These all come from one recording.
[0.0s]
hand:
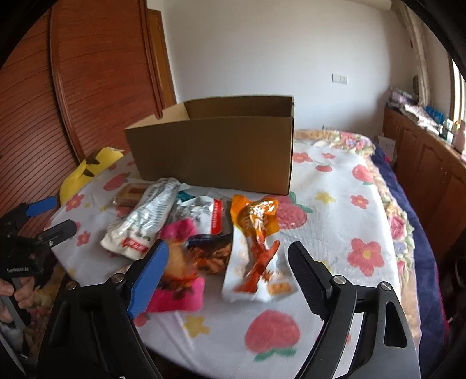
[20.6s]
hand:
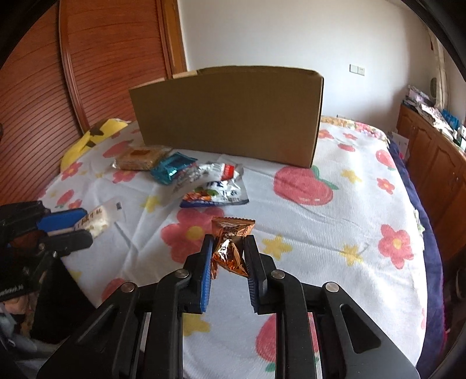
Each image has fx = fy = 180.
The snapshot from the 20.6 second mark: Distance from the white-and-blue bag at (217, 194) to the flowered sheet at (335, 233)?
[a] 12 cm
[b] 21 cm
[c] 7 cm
a
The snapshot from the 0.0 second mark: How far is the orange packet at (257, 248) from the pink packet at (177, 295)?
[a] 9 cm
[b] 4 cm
a
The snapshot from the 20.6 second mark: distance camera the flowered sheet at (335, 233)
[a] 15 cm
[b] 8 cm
a
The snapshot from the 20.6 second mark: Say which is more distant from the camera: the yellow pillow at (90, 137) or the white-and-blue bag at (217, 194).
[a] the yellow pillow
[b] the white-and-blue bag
a
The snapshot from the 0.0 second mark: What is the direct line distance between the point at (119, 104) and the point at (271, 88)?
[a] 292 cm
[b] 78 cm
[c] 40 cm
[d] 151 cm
d
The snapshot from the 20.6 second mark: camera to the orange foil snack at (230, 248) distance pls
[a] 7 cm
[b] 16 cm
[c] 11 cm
c
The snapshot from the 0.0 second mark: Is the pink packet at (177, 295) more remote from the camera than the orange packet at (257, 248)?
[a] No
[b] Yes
a
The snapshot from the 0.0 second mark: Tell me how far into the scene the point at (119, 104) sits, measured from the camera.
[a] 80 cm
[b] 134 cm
a
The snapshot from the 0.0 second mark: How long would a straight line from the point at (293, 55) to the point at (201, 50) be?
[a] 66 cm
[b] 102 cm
b
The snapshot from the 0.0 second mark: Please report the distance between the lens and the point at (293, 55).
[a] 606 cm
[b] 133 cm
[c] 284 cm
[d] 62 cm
b
